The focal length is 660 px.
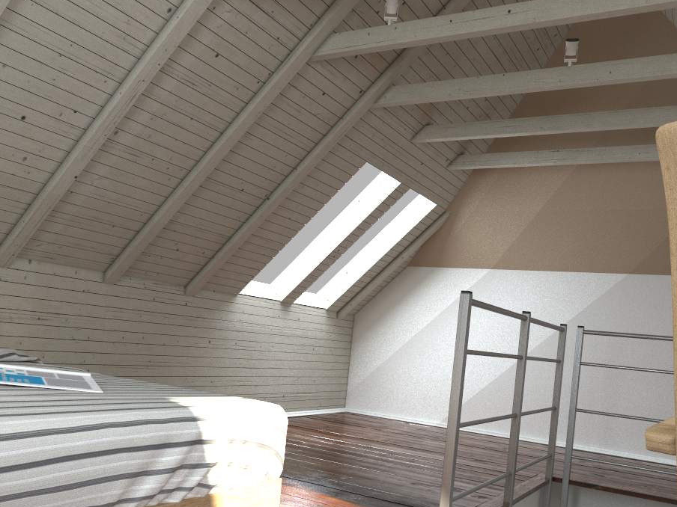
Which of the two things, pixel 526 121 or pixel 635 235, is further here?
pixel 635 235

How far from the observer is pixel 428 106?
3.96m

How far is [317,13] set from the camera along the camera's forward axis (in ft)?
9.75

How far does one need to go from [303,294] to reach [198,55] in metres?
2.69

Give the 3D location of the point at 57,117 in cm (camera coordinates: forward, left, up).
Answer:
(263, 108, 52)

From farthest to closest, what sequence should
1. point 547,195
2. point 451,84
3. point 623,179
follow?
point 547,195 → point 623,179 → point 451,84

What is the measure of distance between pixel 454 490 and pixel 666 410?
7.59ft

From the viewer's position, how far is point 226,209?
11.9 ft

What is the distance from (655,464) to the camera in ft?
13.8

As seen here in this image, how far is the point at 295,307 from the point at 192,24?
2.69 meters

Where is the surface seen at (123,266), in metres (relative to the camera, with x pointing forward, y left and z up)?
(3.45, 1.11, -0.07)

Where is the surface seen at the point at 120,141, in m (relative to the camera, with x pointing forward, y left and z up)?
(2.89, 0.92, 0.47)

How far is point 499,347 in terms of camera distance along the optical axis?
5.05 metres

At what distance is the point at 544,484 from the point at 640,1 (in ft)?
7.29

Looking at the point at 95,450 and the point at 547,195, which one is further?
the point at 547,195

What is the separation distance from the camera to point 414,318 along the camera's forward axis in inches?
215

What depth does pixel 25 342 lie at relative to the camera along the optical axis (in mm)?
3072

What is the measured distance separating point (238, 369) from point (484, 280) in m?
2.08

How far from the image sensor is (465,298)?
2.15 metres

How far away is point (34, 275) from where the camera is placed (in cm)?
312

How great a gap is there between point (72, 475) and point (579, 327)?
298cm

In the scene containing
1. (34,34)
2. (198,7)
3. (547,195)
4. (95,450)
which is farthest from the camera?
(547,195)

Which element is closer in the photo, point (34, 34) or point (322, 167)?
point (34, 34)
